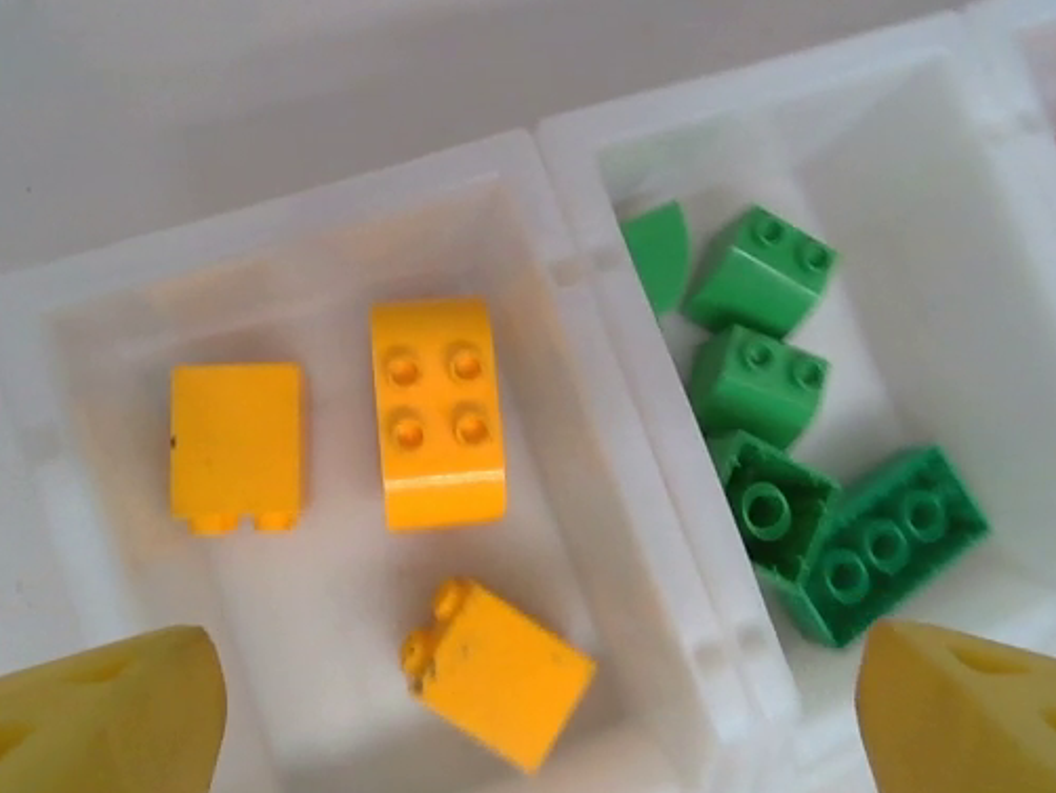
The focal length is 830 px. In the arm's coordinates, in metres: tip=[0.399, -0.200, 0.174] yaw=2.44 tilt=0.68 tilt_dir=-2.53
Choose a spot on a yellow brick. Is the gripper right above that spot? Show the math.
Yellow brick: pixel (484, 667)
Where the gripper would land: (439, 591)
Error right in the image ≈ 0.011 m
Error up in the image ≈ -0.019 m
Image right, in the arm's axes = (cos(yaw), sin(yaw)) = (cos(2.44), sin(2.44)) = (-0.764, 0.645)
Image up, in the arm's axes = (-sin(yaw), cos(yaw)) = (-0.645, -0.764)
Move = error right * image right + error up * image up = 0.011 * (-0.764, 0.645) + (-0.019) * (-0.645, -0.764) = (0.004, 0.022) m
Goal = tip + move = (0.399, -0.200) + (0.004, 0.022) = (0.403, -0.178) m
Distance to move = sqrt(0.004^2 + 0.022^2) = 0.022 m
Lined up (within 0.02 m)? 0.022 >= 0.02, so no
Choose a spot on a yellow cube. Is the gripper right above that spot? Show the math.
Yellow cube: pixel (236, 440)
Where the gripper would land: (439, 591)
Error right in the image ≈ -0.052 m
Error up in the image ≈ 0.038 m
Image right, in the arm's axes = (cos(yaw), sin(yaw)) = (cos(2.44), sin(2.44)) = (-0.764, 0.645)
Image up, in the arm's axes = (-sin(yaw), cos(yaw)) = (-0.645, -0.764)
Move = error right * image right + error up * image up = -0.052 * (-0.764, 0.645) + 0.038 * (-0.645, -0.764) = (0.015, -0.063) m
Goal = tip + move = (0.399, -0.200) + (0.015, -0.063) = (0.414, -0.263) m
Distance to move = sqrt(0.015^2 + (-0.063)^2) = 0.065 m
Lined up (within 0.02 m)? 0.065 >= 0.02, so no
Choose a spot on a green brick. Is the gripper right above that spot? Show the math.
Green brick: pixel (764, 272)
Where the gripper would land: (439, 591)
Error right in the image ≈ 0.096 m
Error up in the image ≈ 0.090 m
Image right, in the arm's axes = (cos(yaw), sin(yaw)) = (cos(2.44), sin(2.44)) = (-0.764, 0.645)
Image up, in the arm's axes = (-sin(yaw), cos(yaw)) = (-0.645, -0.764)
Move = error right * image right + error up * image up = 0.096 * (-0.764, 0.645) + 0.090 * (-0.645, -0.764) = (-0.131, -0.007) m
Goal = tip + move = (0.399, -0.200) + (-0.131, -0.007) = (0.268, -0.207) m
Distance to move = sqrt((-0.131)^2 + (-0.007)^2) = 0.131 m
Lined up (within 0.02 m)? 0.131 >= 0.02, so no
